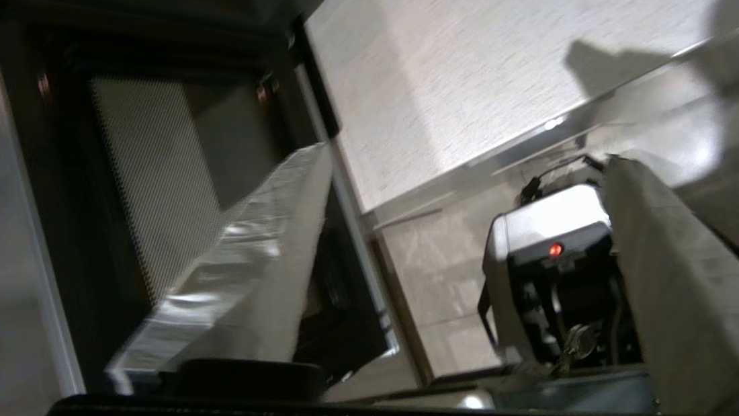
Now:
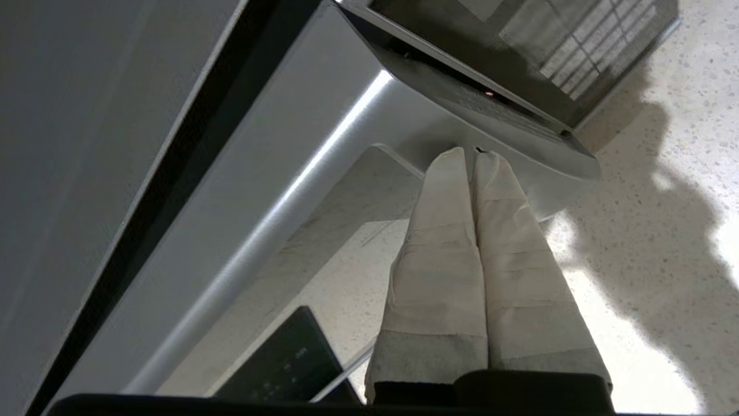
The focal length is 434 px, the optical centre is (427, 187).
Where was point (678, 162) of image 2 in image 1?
out of view
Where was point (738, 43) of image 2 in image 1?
out of view
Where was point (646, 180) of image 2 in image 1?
out of view
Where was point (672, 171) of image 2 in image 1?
out of view
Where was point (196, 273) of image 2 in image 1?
out of view
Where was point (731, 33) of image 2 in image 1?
out of view
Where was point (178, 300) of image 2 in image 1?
out of view
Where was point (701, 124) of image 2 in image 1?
out of view
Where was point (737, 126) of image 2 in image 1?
out of view
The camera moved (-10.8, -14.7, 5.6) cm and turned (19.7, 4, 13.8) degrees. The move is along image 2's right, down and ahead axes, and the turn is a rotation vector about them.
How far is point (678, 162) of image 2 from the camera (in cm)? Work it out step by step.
Same point in image 1: out of view, so can't triangulate
Depth ≈ 31.7 cm
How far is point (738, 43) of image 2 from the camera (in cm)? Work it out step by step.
Same point in image 1: out of view, so can't triangulate
Depth ≈ 29.9 cm
